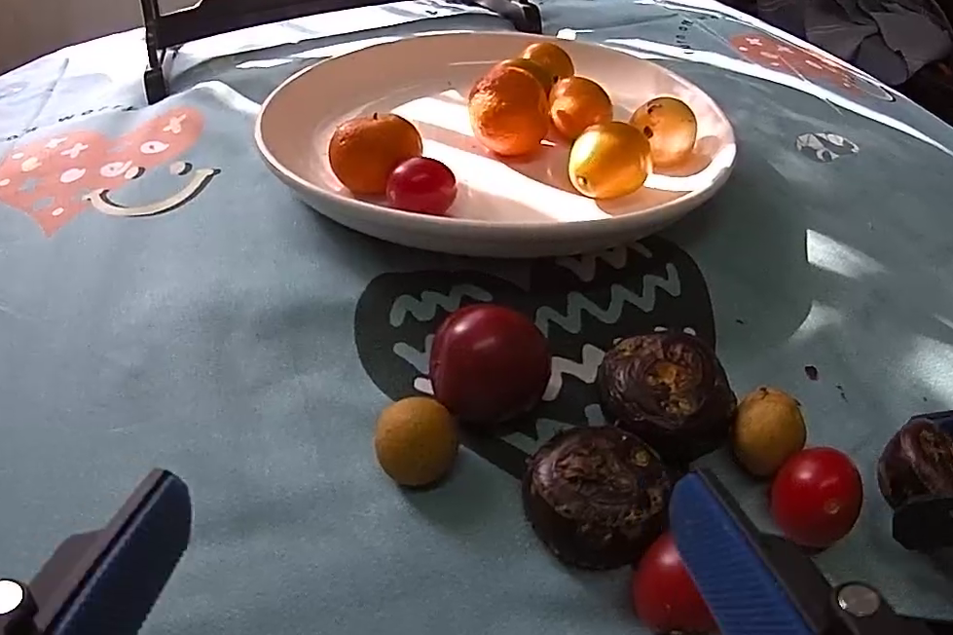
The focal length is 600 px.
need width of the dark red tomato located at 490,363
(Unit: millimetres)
37mm
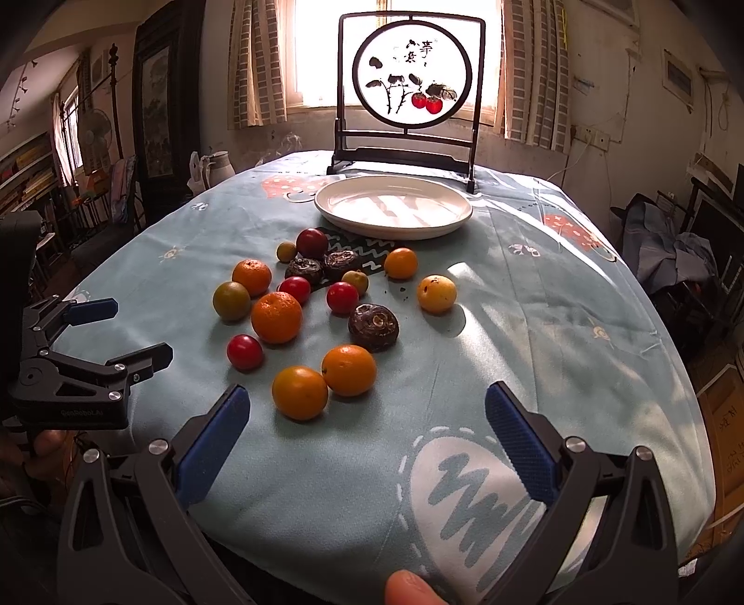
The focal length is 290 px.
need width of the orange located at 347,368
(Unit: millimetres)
38mm
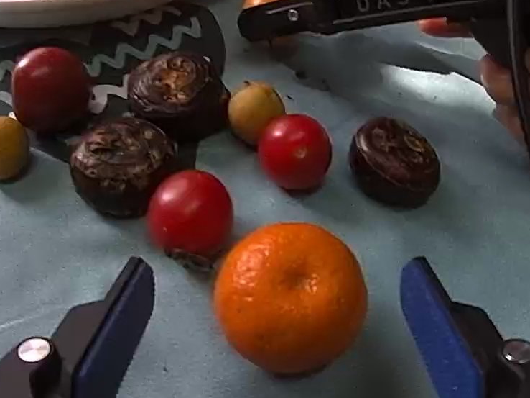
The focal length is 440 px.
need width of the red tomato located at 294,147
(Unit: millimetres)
29mm
